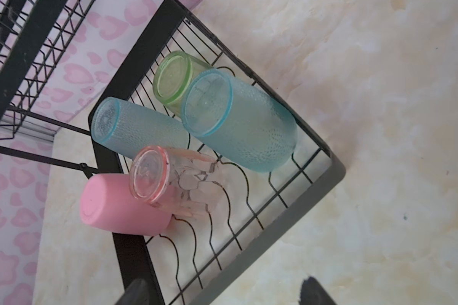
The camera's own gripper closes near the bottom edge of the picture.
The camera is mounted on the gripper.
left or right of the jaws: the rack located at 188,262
left

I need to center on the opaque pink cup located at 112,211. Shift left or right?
left

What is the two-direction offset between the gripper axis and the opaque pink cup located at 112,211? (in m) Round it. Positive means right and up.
[-0.13, -0.11]

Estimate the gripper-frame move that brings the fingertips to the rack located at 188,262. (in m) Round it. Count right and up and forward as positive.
[-0.04, -0.19, 0.18]

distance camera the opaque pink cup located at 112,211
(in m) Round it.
0.31

